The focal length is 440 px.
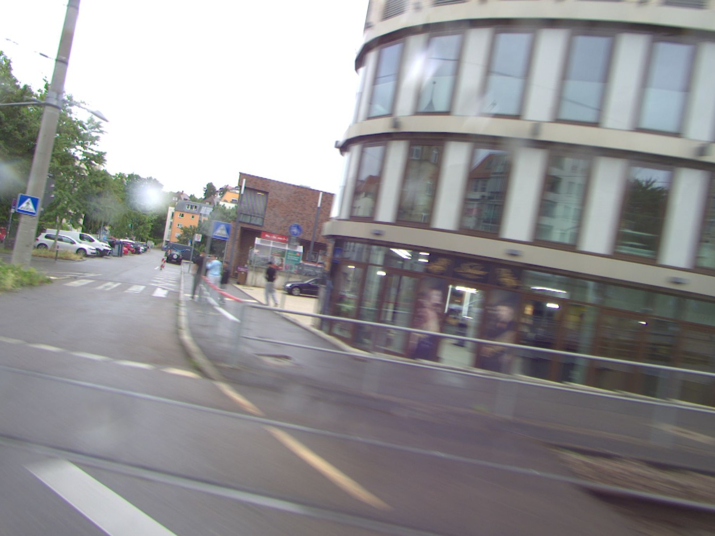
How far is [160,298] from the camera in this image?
16.5 m

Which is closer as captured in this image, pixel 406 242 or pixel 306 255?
pixel 406 242

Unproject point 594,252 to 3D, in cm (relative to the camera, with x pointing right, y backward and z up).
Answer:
(562, -1041, 35)

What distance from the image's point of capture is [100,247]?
1499 inches

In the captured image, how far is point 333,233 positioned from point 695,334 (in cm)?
1049

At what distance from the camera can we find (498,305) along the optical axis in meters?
10.8

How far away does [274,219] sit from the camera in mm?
40316

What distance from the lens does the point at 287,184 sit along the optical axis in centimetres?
4043

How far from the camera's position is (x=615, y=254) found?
1022 cm

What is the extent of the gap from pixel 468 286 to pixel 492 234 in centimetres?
137

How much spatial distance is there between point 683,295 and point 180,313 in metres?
12.6

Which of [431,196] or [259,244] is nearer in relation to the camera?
[431,196]

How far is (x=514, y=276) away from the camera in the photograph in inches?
422

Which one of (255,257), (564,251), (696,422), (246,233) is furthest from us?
(246,233)

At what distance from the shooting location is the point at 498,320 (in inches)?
425

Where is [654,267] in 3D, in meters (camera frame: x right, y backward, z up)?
(6.76, -9.96, 0.00)

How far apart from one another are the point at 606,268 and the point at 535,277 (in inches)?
60.7

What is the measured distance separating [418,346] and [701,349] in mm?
7725

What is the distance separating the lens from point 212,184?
52.4ft

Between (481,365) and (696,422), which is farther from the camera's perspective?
(481,365)

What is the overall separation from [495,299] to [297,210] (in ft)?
104

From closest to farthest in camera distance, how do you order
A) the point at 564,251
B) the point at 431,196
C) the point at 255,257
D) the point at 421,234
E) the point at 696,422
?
the point at 696,422, the point at 564,251, the point at 421,234, the point at 431,196, the point at 255,257

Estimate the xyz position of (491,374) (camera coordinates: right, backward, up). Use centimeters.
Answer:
(273, -888, -208)
